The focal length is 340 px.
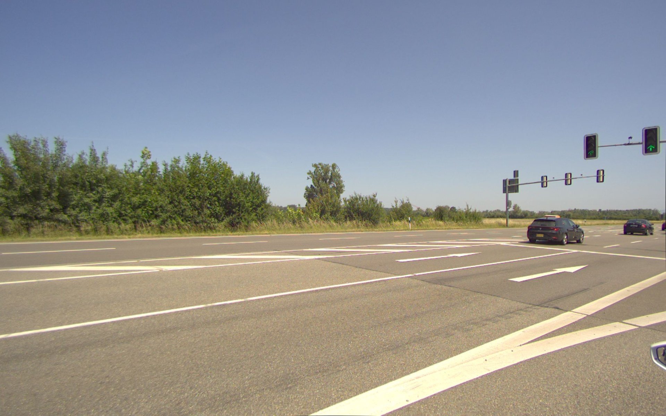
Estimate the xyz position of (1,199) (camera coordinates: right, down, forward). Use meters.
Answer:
(-15.55, -0.49, 15.89)

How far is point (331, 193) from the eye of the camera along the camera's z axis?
30597 millimetres

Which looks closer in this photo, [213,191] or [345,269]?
[345,269]

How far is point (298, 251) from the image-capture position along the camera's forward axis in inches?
461

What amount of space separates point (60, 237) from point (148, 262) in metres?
9.74

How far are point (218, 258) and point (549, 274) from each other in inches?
344

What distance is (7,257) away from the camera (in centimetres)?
908

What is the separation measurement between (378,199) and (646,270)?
21853 mm

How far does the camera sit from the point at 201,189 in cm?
2020

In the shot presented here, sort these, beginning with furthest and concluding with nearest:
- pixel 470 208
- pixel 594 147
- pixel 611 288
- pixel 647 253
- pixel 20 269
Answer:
1. pixel 470 208
2. pixel 594 147
3. pixel 647 253
4. pixel 20 269
5. pixel 611 288

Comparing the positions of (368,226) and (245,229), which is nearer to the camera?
(245,229)

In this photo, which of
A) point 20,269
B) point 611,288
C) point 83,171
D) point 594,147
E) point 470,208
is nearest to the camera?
point 611,288

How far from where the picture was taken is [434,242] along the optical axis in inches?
631

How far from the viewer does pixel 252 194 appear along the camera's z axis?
2311cm

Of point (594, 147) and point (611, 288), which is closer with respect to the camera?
point (611, 288)

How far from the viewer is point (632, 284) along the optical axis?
742 cm

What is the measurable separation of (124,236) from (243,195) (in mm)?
8012

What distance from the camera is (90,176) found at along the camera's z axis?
17.8 meters

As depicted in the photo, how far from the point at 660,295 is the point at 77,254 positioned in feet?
46.6

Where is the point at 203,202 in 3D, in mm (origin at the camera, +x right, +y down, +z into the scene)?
(-8248, -461, 21315)

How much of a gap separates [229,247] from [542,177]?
41.4 meters

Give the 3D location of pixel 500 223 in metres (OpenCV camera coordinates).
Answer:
(21.61, 1.57, 44.80)

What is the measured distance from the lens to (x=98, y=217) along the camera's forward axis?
57.4ft
